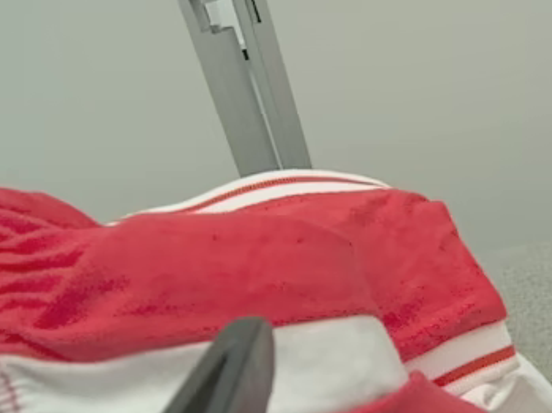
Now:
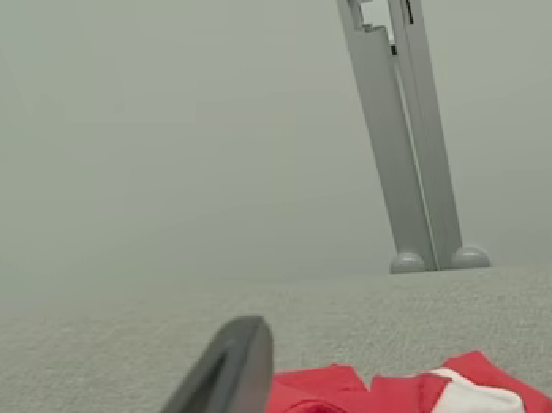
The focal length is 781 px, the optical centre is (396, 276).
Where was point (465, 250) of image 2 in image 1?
hidden
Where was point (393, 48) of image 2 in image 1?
[244, 51]
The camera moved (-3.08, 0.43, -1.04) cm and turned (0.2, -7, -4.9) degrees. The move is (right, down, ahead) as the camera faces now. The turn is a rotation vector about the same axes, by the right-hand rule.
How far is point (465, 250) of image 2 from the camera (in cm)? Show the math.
Same point in image 1: hidden, so can't triangulate
Estimated depth ≈ 80.6 cm
